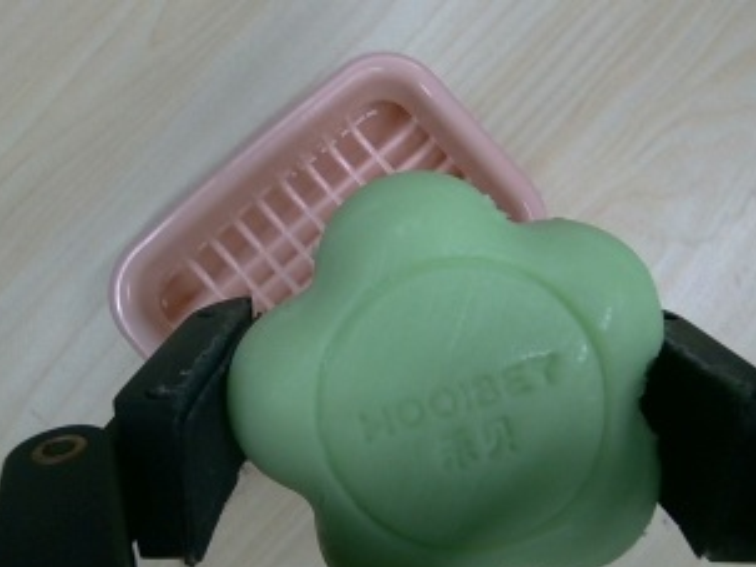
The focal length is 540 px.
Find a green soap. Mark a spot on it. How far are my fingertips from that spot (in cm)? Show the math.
Where the fingertips would meet: pixel (428, 336), depth ≈ 11.4 cm
Green soap: pixel (435, 383), depth ≈ 7.3 cm
Forward = object depth - fingertip depth = 7.3 - 11.4 = -4.1 cm
Right of the fingertips ≈ -0.2 cm
Down from the fingertips ≈ 0.4 cm
Distance = √(forward² + right² + down²) = √((-4.1)² + (-0.2)² + 0.4²) = 4.1 cm
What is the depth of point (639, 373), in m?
0.078
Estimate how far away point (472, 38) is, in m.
0.200
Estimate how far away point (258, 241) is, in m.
0.179
